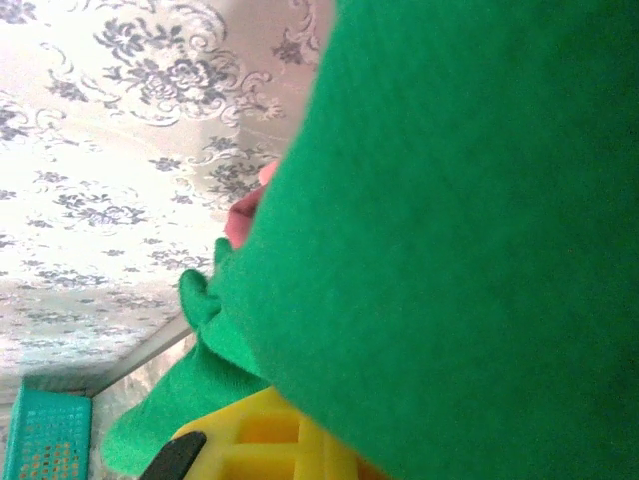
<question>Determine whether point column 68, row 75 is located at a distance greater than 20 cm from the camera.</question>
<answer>no</answer>
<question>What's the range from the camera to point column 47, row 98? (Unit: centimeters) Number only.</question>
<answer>15.0</answer>
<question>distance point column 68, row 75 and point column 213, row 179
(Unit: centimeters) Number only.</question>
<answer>8.3</answer>
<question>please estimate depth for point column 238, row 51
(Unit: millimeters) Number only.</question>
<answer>143</answer>
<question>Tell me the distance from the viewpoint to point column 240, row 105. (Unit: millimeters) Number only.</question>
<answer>168</answer>
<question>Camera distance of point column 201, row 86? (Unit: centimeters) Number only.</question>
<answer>15.5</answer>
